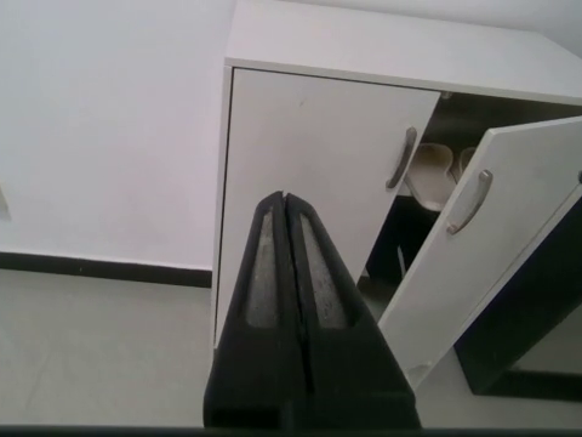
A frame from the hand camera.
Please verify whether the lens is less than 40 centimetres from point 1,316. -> No
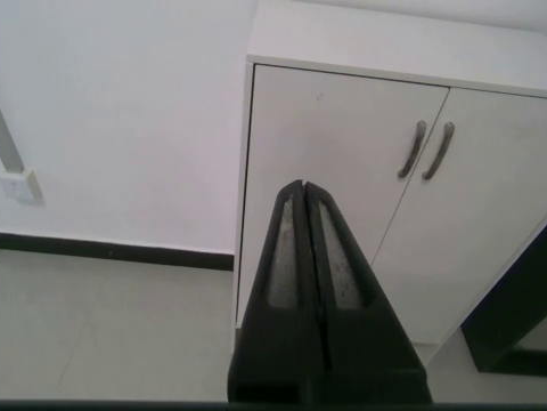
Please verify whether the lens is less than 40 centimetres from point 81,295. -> No
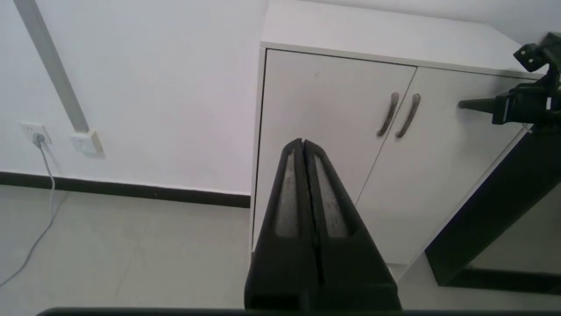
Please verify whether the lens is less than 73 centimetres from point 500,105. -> Yes
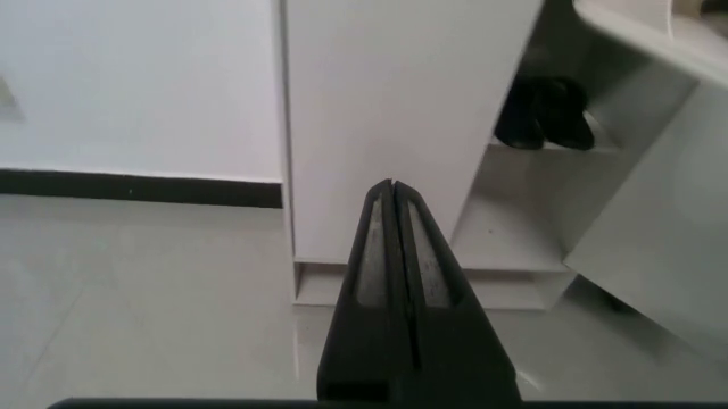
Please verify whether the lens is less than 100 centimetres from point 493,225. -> Yes
